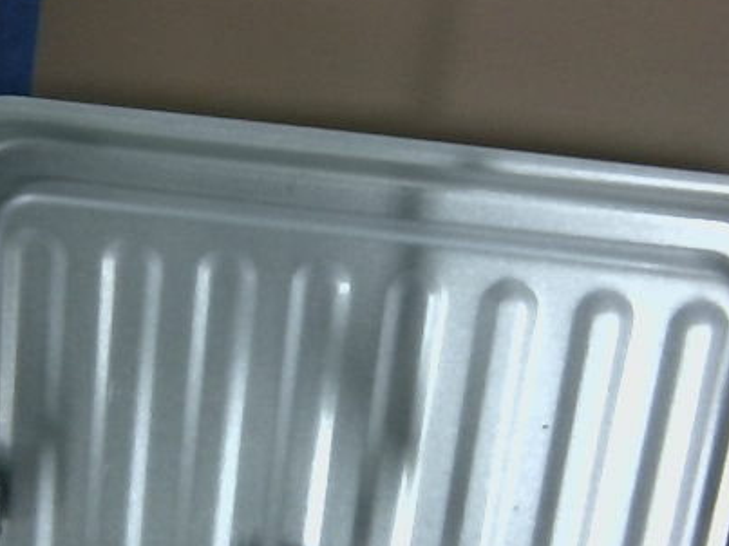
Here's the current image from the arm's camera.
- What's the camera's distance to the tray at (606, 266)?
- 185 millimeters
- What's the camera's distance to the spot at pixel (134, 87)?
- 175 millimeters
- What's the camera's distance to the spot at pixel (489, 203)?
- 181 millimeters
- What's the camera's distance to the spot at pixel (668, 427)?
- 192 millimeters
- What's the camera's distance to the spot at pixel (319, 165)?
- 177 millimeters
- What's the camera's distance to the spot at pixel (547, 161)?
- 178 millimeters
